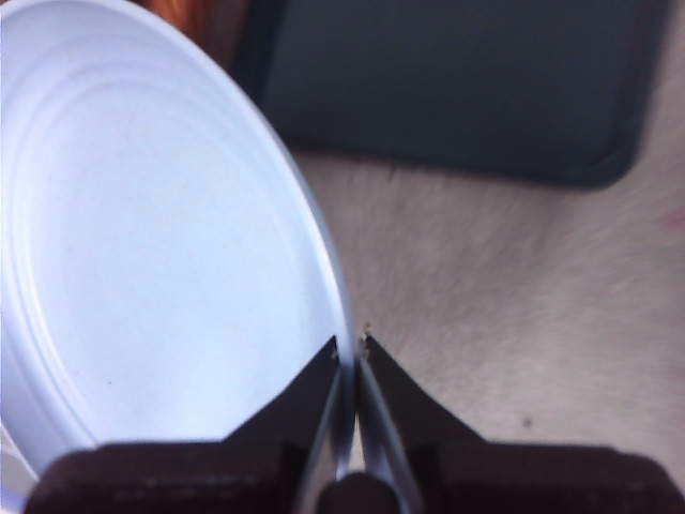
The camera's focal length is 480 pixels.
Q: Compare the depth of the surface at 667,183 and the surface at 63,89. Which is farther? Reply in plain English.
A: It would be the surface at 667,183.
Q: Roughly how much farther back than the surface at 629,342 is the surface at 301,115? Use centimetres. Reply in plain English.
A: By about 7.4cm.
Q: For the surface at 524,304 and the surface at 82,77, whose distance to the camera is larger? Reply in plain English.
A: The surface at 524,304 is the more distant one.
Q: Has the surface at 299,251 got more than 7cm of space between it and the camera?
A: Yep.
